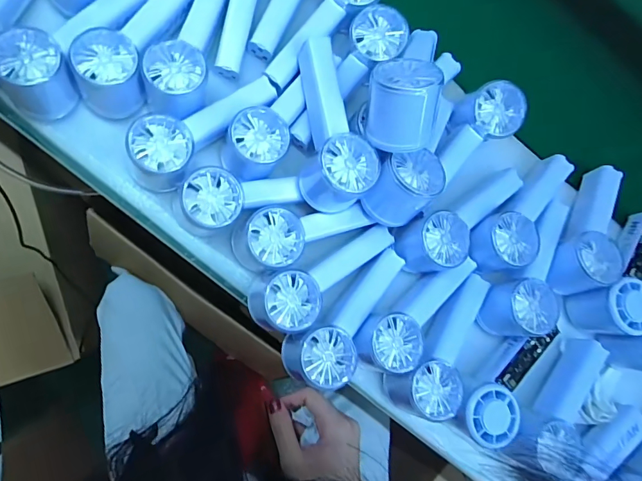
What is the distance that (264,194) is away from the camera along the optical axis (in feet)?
1.296

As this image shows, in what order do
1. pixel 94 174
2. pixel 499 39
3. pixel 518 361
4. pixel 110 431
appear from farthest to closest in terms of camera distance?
pixel 499 39 → pixel 110 431 → pixel 518 361 → pixel 94 174

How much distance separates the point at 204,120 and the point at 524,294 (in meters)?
0.354

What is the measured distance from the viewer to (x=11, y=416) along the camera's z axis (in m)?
0.827

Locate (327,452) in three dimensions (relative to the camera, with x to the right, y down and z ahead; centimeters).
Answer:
(0.4, 18.2, 36.3)

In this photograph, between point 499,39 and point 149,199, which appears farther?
point 499,39

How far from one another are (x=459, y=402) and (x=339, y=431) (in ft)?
0.387

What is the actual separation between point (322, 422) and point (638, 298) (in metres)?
0.340

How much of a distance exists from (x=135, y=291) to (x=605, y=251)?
2.007ft

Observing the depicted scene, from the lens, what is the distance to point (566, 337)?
497 millimetres

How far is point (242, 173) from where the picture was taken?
401 millimetres

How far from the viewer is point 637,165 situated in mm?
765

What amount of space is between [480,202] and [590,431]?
27.8cm

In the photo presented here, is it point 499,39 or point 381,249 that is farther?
point 499,39

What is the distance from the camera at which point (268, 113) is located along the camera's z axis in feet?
1.239

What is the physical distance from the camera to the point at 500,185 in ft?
1.515

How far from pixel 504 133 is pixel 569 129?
1.577 feet

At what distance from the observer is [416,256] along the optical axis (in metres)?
0.419

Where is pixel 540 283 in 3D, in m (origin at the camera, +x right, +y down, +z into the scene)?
(0.213, 0.042, 0.431)

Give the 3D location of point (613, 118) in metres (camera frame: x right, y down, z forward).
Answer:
(0.467, -0.196, 0.720)

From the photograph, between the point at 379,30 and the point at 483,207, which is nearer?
the point at 379,30

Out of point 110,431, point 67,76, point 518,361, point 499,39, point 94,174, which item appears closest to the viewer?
point 67,76

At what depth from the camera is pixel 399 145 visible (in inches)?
14.34
